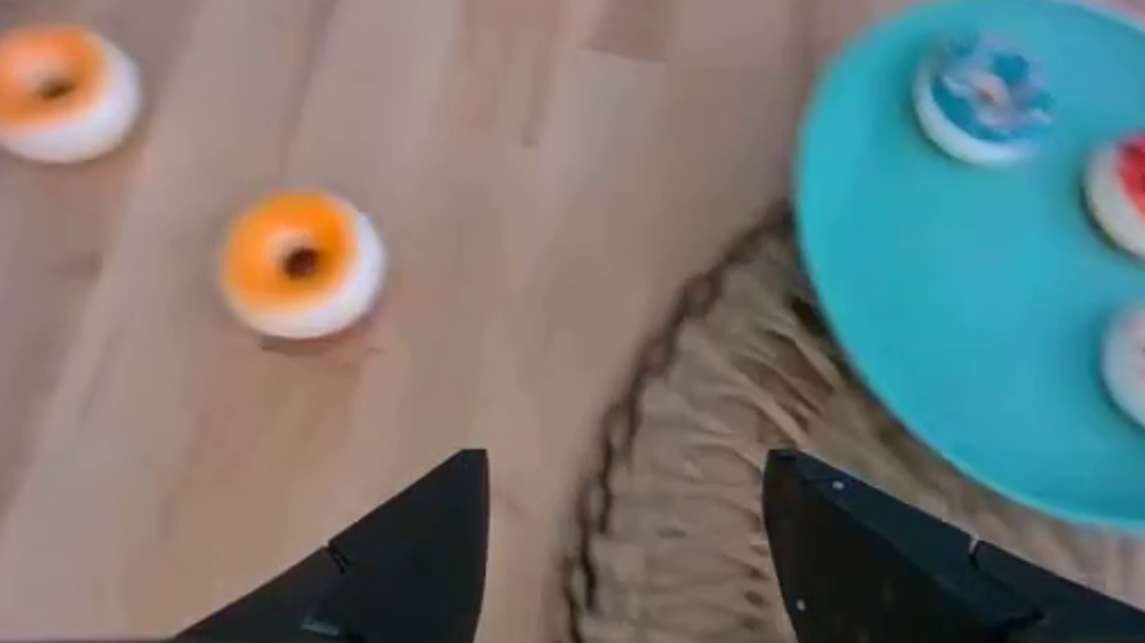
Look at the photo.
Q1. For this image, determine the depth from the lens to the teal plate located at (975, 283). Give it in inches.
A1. Around 10.4 in

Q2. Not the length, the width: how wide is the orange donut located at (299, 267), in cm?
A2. Around 4.9 cm

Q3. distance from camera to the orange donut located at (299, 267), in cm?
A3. Around 23.1 cm

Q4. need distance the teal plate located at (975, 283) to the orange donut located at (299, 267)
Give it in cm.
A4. Around 23.2 cm

